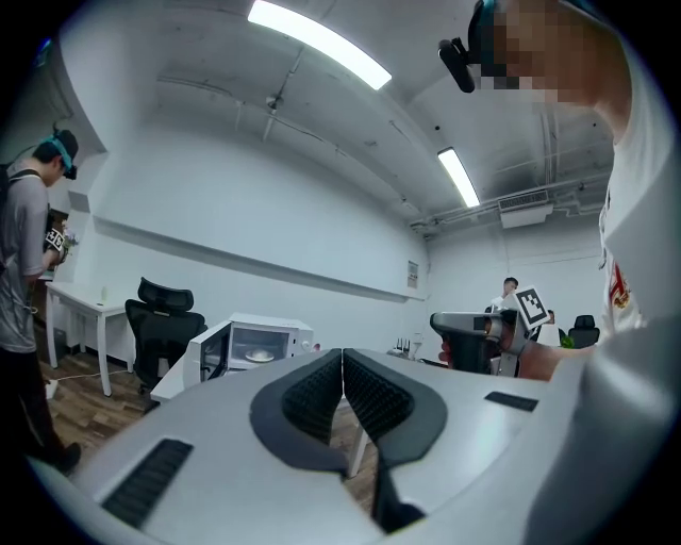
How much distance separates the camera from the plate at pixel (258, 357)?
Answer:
approximately 71 centimeters
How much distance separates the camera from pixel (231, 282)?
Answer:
approximately 153 centimeters
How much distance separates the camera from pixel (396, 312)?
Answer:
approximately 302 centimeters
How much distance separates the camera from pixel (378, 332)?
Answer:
approximately 271 centimeters
